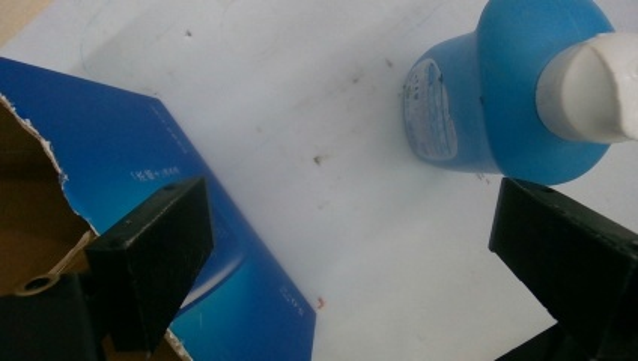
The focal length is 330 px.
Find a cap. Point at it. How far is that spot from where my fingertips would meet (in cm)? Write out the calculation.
Where the fingertips would meet: at (347, 202), depth ≈ 11.4 cm
Cap: at (590, 91), depth ≈ 9.3 cm
Ahead = object depth - fingertip depth = 9.3 - 11.4 = -2.1 cm
Right of the fingertips ≈ 6.9 cm
Down from the fingertips ≈ -3.3 cm
Straight-line distance = √(ahead² + right² + down²) = √((-2.1)² + 6.9² + (-3.3)²) = 7.9 cm
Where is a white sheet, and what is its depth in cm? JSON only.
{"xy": [301, 97], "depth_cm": 28.3}
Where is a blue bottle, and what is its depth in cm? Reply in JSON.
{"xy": [488, 106], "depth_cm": 12.8}
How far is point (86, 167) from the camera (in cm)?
15.4
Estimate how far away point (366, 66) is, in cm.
27.8
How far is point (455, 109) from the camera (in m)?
0.162
